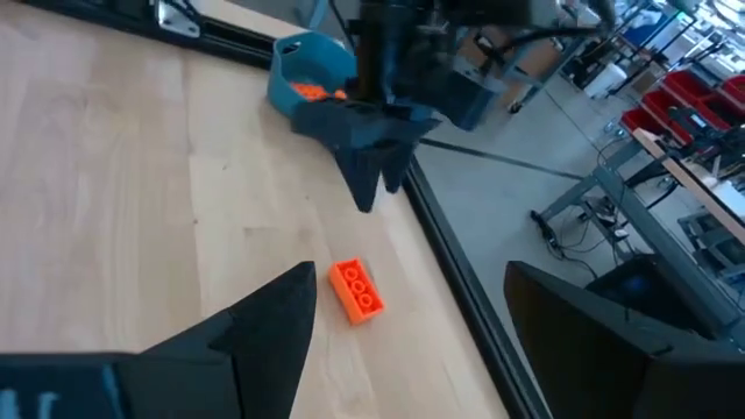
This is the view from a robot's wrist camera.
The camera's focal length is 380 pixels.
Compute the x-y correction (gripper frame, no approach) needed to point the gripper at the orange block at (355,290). 30 millimeters left and 152 millimeters down
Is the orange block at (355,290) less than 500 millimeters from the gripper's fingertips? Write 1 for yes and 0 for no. 1
